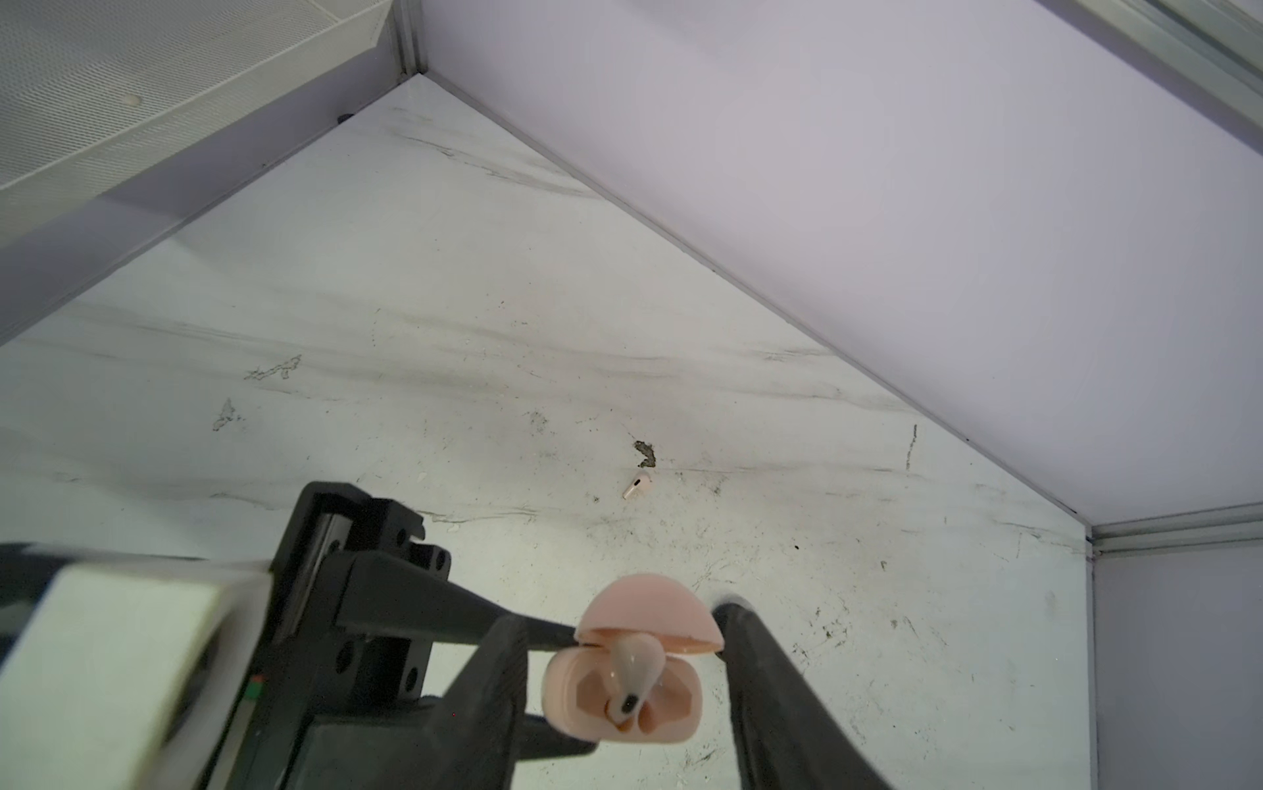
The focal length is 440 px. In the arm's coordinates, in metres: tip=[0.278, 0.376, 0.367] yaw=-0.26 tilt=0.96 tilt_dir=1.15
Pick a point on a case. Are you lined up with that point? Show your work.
Case: pixel (568, 697)
Where the gripper would land if lowered straight down: (598, 637)
Offset right in the image ≈ -0.008 m
Offset up in the image ≈ -0.013 m
Image right, in the arm's axes = (cos(yaw), sin(yaw)) = (cos(-0.26), sin(-0.26)) = (0.966, -0.257)
Image up, in the arm's axes = (-sin(yaw), cos(yaw)) = (0.257, 0.966)
Move = offset right × image right + offset up × image up = -0.008 × (0.966, -0.257) + (-0.013) × (0.257, 0.966) = (-0.011, -0.011) m
Goal = tip + move = (0.278, 0.376) + (-0.011, -0.011) = (0.267, 0.365) m
Distance to move = √((-0.011)² + (-0.011)²) = 0.016 m
Lined up (within 0.02 m)? 0.016 < 0.02, so yes
